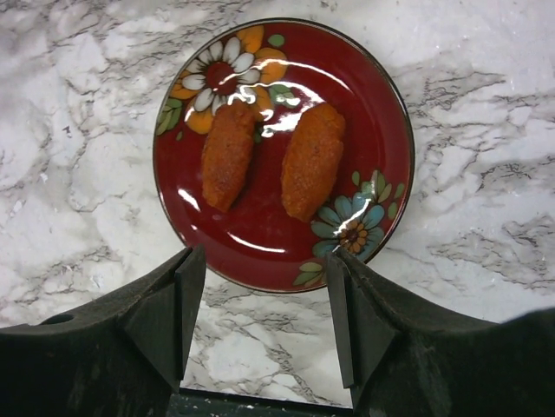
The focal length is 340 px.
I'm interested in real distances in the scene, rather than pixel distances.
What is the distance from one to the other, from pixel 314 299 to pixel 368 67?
146 mm

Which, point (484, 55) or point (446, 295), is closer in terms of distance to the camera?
point (484, 55)

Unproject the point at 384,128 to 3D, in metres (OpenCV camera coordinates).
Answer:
(0.056, -0.045, 0.183)

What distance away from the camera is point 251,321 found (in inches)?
9.64

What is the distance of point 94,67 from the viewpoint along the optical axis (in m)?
0.244

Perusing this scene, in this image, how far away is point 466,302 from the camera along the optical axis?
203 millimetres

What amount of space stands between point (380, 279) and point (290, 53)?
0.470ft

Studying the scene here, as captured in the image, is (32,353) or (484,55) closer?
(32,353)

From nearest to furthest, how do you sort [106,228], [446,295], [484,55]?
[484,55] < [446,295] < [106,228]

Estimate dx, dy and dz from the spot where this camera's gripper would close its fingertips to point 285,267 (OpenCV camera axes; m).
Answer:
(0.009, 0.016, 0.066)

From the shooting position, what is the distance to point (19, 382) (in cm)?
4.6

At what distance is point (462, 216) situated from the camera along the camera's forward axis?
0.641 ft

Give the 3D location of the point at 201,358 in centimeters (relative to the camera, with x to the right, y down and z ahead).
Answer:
(-6.1, 11.4, 26.3)

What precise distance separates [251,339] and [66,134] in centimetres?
21.1

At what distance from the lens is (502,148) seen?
0.604 feet

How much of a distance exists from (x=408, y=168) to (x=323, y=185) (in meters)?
0.046

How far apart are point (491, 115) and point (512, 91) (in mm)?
15

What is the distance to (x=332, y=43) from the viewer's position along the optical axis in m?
0.180

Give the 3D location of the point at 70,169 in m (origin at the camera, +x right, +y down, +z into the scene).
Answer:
(-0.165, -0.032, 0.265)

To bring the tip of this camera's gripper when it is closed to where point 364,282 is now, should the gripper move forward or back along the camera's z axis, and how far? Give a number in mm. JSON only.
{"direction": "back", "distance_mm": 48}

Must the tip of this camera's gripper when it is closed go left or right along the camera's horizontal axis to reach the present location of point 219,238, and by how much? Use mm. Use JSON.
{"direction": "left", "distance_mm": 34}

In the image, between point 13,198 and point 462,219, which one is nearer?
point 462,219

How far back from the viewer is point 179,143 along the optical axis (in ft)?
0.726

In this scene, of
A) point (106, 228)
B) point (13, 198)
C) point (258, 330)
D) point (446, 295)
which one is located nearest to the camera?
point (446, 295)

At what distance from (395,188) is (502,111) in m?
0.070

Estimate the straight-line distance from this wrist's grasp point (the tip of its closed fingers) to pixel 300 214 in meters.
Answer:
0.057

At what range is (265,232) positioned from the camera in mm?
220
